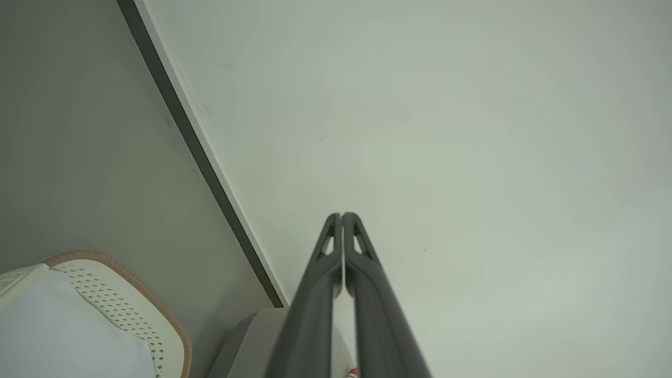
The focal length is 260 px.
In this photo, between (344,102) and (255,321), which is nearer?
(344,102)

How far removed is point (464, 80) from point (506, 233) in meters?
0.459

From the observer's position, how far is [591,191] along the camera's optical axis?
0.636m

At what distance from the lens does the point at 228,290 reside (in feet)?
2.554

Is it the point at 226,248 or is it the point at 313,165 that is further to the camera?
the point at 226,248

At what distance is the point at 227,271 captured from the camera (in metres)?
0.785

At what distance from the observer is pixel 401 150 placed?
640 millimetres

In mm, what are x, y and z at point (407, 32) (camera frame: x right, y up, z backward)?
(144, 342, -513)

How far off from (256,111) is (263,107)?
2.2 cm

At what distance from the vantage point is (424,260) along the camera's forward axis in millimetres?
813

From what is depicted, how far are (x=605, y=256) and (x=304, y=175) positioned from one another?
0.923 meters

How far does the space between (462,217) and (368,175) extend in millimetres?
298

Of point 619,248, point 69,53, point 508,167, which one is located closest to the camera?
point 69,53

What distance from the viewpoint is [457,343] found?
101.8 cm

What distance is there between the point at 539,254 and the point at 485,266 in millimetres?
155

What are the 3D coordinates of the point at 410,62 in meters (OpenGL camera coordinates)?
(0.158, 0.294, -0.540)

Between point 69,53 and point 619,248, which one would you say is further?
point 619,248

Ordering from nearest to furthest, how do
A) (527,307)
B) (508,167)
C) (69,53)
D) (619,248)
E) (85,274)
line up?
(85,274) → (69,53) → (508,167) → (619,248) → (527,307)

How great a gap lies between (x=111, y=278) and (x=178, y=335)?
157 mm

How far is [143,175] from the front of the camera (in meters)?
0.555

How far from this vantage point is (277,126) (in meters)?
0.642

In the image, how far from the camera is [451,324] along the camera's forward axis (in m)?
0.961

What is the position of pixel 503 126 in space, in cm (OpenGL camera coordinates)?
(38.9, 17.2, -58.6)
